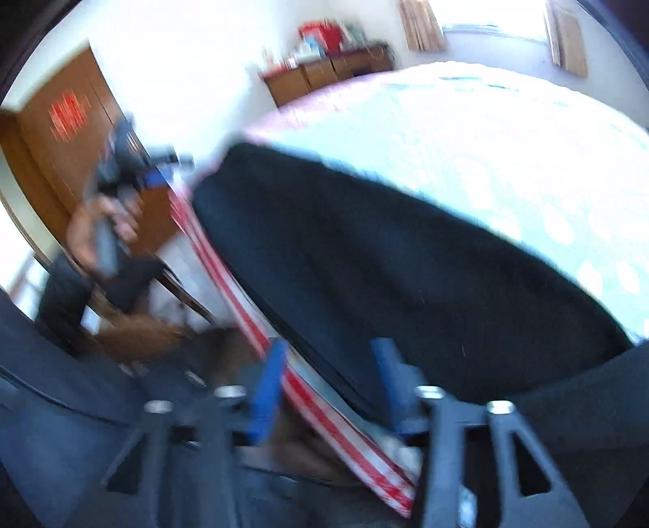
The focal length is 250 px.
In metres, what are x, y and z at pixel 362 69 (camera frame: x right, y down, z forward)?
(0.324, -1.917, 1.654)

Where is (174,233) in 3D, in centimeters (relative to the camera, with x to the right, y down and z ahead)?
(-131.9, -39.8, 183.7)

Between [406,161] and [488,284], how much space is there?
0.672ft

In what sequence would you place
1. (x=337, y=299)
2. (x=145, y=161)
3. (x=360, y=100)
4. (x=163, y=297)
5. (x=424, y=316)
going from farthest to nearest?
(x=163, y=297), (x=360, y=100), (x=145, y=161), (x=337, y=299), (x=424, y=316)

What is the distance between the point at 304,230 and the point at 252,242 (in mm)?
60

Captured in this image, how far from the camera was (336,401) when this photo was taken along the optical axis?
154mm

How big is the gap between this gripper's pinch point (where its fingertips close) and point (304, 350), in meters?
0.05

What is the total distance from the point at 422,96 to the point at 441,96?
5.1 cm

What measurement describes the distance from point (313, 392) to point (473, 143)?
0.37m

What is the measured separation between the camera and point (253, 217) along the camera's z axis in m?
0.28

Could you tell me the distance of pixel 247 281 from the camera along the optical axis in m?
0.23

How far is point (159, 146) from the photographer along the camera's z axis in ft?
4.75

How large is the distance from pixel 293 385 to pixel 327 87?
2132 millimetres

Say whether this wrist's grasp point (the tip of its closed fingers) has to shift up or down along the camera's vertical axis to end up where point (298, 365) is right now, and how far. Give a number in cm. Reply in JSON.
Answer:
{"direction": "down", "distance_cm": 2.8}

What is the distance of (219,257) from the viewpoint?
27.7cm

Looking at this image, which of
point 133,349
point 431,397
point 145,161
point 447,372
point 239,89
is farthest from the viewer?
point 239,89

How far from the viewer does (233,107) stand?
1682mm

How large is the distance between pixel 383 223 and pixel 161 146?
2.13 metres

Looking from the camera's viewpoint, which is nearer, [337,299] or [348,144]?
[337,299]

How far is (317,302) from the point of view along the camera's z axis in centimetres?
19.3

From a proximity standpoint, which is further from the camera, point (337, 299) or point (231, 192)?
point (231, 192)

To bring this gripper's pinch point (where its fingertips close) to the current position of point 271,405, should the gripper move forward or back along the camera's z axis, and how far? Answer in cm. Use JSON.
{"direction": "back", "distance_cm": 5.2}

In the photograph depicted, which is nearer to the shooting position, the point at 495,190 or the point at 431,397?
the point at 431,397

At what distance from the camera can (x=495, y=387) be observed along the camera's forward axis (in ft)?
0.36

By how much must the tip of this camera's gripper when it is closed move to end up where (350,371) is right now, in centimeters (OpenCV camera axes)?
(1.4, 2.2, 2.3)

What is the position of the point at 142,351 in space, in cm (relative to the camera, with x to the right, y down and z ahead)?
(-31.1, 12.1, 32.4)

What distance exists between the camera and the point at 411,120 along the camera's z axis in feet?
1.26
